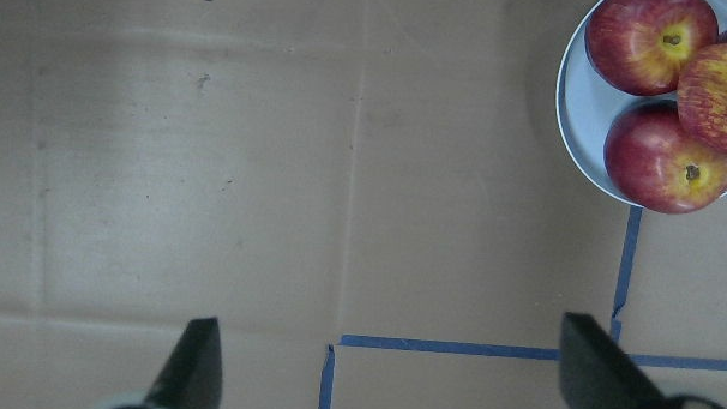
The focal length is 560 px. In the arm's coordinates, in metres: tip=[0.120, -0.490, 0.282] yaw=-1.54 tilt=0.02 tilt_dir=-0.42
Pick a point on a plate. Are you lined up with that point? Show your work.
Plate: pixel (589, 103)
Where the gripper would land: (359, 167)
Offset right in the picture ≈ 0.179 m
Offset up in the picture ≈ 0.047 m
Picture right, in the arm's axes = (cos(yaw), sin(yaw)) = (cos(-1.54), sin(-1.54)) = (0.031, -1.000)
Picture up, in the arm's axes = (-sin(yaw), cos(yaw)) = (1.000, 0.031)
Move = offset right × picture right + offset up × picture up = 0.179 × (0.031, -1.000) + 0.047 × (1.000, 0.031) = (0.053, -0.178) m
Goal = tip + move = (0.120, -0.490) + (0.053, -0.178) = (0.173, -0.668) m
Length of the move = √(0.053² + (-0.178)²) = 0.186 m
Lined up (within 0.02 m)? 0.186 ≥ 0.02, so no
